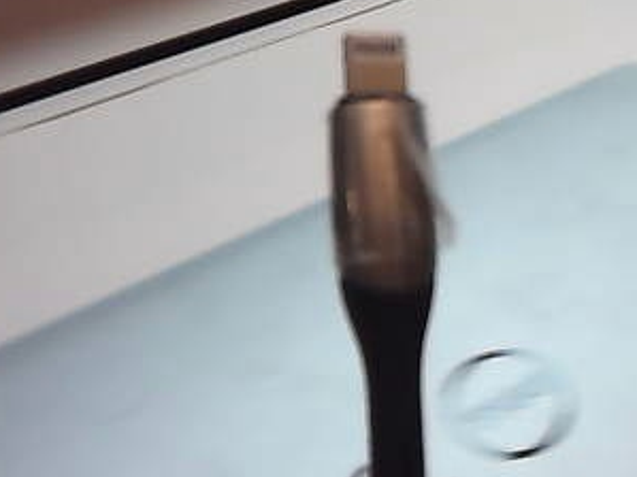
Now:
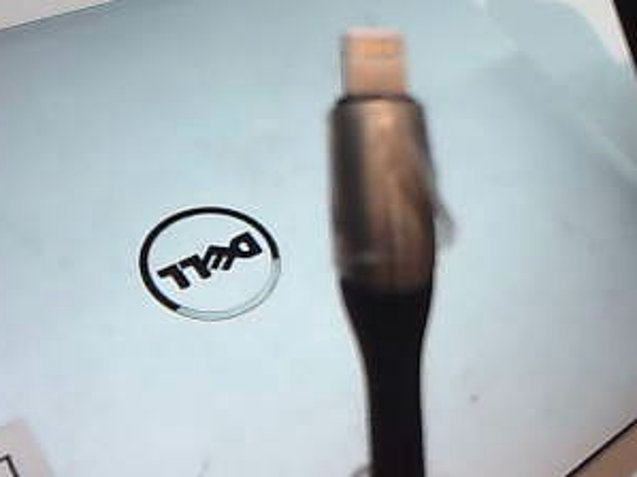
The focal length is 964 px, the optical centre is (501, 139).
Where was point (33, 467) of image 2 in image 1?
out of view
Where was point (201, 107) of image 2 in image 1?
[477, 256]
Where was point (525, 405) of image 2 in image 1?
out of view
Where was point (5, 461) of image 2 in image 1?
out of view
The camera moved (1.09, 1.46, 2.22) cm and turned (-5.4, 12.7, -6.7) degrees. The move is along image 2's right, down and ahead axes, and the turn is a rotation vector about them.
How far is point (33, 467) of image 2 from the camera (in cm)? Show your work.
Match in image 1: out of view, so can't triangulate
Depth ≈ 23.7 cm
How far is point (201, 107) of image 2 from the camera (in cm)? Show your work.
Match in image 1: (477, 256)
Lens distortion: small
Without the rotation = (477, 256) rotated by (5.4, -12.7, 6.7) degrees = (251, 150)
Shift in x = 251 − 201 = 50 px
Pixels from centre = 251 − 501 = -250 px
Depth = (focal length × move right − pixels from centre × move ahead) ÷ shift = (964 × 1.09 − (-250) × 2.22) ÷ 50 = (1050.76 − (-555)) ÷ 50 = 1605.76 ÷ 50 = 32.1 cm
